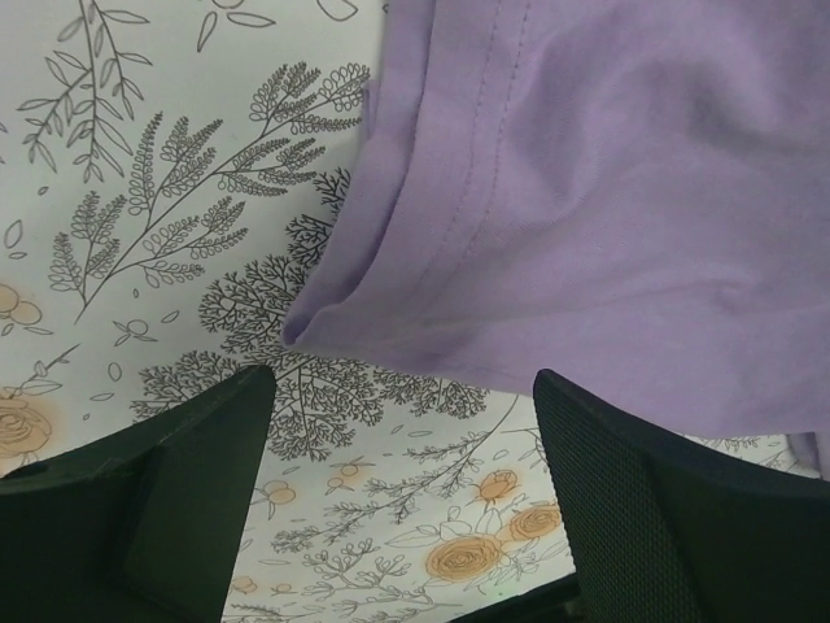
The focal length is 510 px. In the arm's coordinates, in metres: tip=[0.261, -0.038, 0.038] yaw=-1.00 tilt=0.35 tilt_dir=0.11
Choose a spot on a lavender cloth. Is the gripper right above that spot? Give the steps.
Lavender cloth: pixel (589, 197)
Where the gripper would land: (392, 343)
Error right in the picture: about 0.055 m
Error up in the picture: about 0.048 m
Picture right, in the arm's axes = (cos(yaw), sin(yaw)) = (cos(-1.00), sin(-1.00)) = (0.540, -0.841)
Picture up, in the arm's axes = (-sin(yaw), cos(yaw)) = (0.841, 0.540)
Move = error right * picture right + error up * picture up = 0.055 * (0.540, -0.841) + 0.048 * (0.841, 0.540) = (0.070, -0.020) m
Goal = tip + move = (0.261, -0.038) + (0.070, -0.020) = (0.331, -0.058) m
Length of the move = sqrt(0.070^2 + (-0.020)^2) = 0.073 m
Lined up (within 0.02 m)? 0.073 >= 0.02, so no
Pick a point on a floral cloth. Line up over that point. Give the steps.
Floral cloth: pixel (179, 136)
Where the gripper would land: (392, 343)
Error right in the picture: about -0.052 m
Error up in the picture: about 0.065 m
Picture right, in the arm's axes = (cos(yaw), sin(yaw)) = (cos(-1.00), sin(-1.00)) = (0.540, -0.841)
Picture up, in the arm's axes = (-sin(yaw), cos(yaw)) = (0.841, 0.540)
Move = error right * picture right + error up * picture up = -0.052 * (0.540, -0.841) + 0.065 * (0.841, 0.540) = (0.027, 0.079) m
Goal = tip + move = (0.261, -0.038) + (0.027, 0.079) = (0.288, 0.041) m
Length of the move = sqrt(0.027^2 + 0.079^2) = 0.083 m
Lined up to begin with (within 0.02 m)? 0.083 >= 0.02, so no
